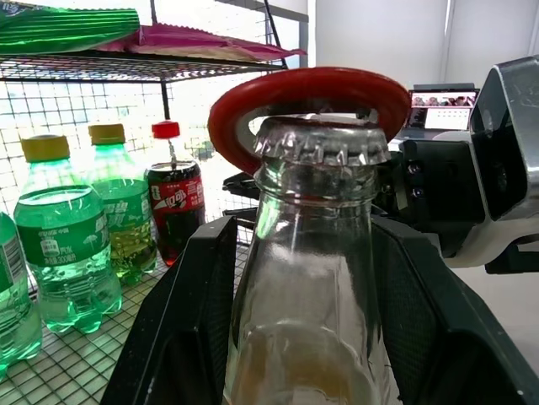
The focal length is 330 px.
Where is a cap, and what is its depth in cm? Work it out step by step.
Position in the image: (42, 148)
Endpoints: (43, 135), (47, 160)
Apparent span = √((47 - 43)² + (160 - 135)²) = 25 px
Actual span ≈ 1.8 cm
Distance = focal length × actual span / apparent span = 330 × 1.8 / 25 = 23.8 cm
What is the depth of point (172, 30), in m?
0.20
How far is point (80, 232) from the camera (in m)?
0.26
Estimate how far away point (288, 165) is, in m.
0.08
